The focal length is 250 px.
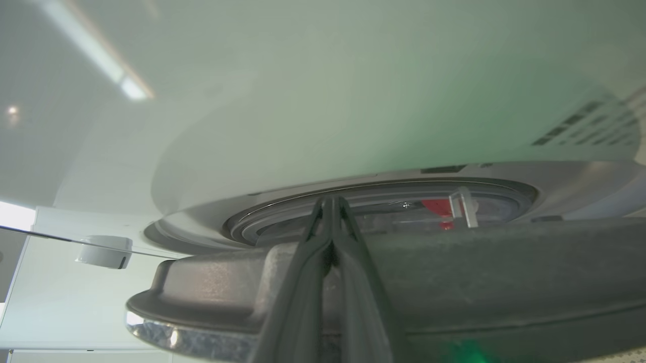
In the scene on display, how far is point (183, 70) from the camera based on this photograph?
6.4cm

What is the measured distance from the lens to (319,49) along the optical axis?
0.06 metres

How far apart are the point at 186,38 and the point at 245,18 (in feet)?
0.05

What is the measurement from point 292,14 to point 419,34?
0.099ft

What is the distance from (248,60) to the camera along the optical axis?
62 mm

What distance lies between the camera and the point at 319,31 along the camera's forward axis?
57 mm

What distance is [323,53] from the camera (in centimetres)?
6.1

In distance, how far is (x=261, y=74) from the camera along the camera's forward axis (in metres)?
0.06

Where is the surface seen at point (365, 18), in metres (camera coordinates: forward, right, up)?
(0.054, 0.010, 0.041)

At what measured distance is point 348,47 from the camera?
0.06 m

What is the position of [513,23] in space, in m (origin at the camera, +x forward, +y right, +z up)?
(0.055, 0.044, 0.041)

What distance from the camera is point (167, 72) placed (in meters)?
0.06

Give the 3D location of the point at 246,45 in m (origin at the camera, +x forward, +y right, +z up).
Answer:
(0.059, -0.018, 0.038)

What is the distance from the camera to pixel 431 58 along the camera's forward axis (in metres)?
0.06
